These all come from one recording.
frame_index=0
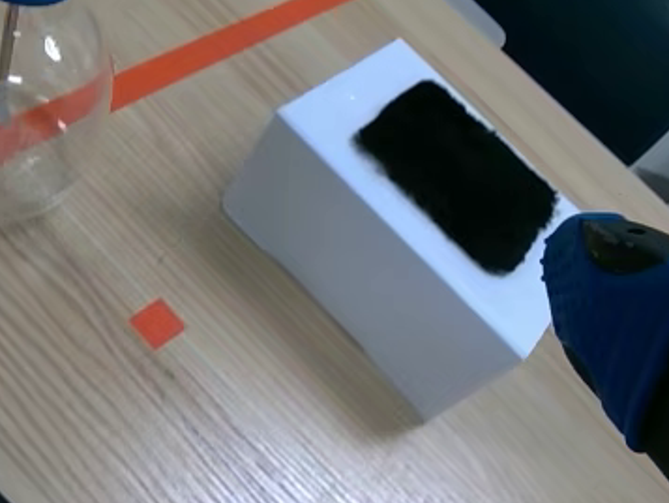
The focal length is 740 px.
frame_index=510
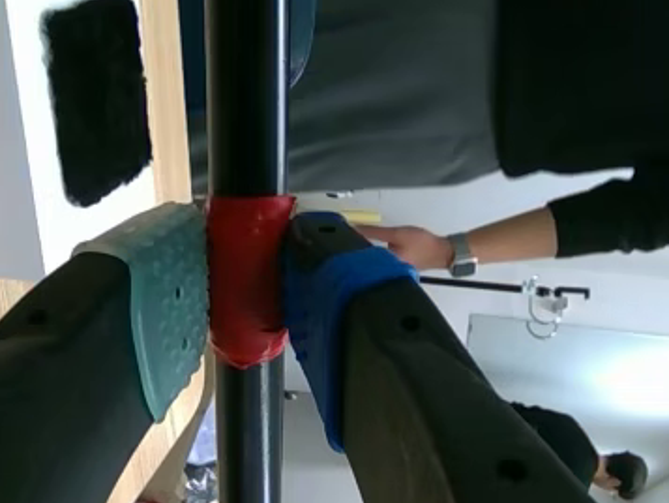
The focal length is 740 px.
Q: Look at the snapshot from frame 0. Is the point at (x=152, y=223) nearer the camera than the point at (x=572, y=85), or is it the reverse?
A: The point at (x=152, y=223)
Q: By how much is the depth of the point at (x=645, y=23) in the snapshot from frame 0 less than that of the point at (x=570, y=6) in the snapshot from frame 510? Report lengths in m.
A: 0.215m
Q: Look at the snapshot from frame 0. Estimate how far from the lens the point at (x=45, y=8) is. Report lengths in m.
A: 0.250m
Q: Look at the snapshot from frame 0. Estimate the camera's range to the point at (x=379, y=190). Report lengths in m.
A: 0.327m
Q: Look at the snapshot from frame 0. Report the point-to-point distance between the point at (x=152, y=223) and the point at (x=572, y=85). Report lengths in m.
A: 0.431m
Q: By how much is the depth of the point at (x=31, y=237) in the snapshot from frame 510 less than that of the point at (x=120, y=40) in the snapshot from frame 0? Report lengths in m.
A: 0.070m
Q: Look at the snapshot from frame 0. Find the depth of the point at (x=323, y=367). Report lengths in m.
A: 0.358m
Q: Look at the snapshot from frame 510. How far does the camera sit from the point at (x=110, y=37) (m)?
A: 0.352m
